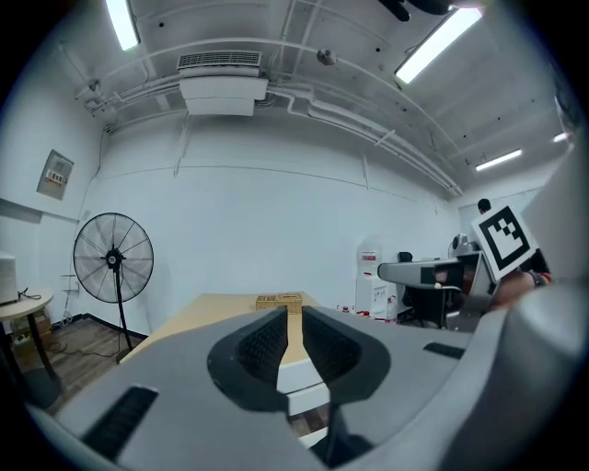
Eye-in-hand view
From the camera, how far is point (171, 160) in meters? -> The depth is 1.32 meters.
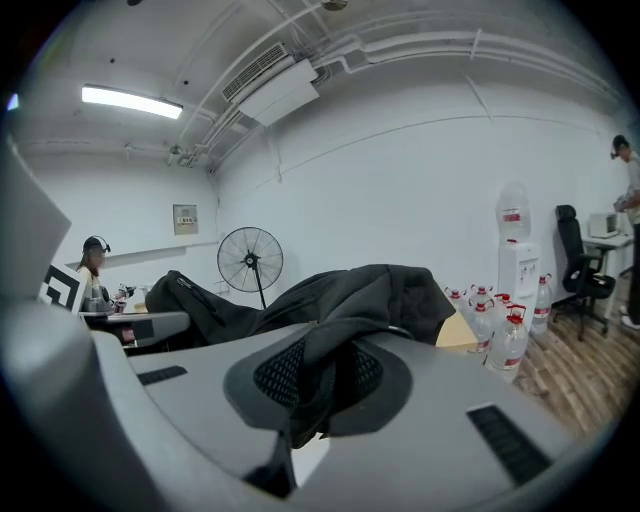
From the camera, how far is point (296, 149) in meters? -> The depth is 1.80 meters.
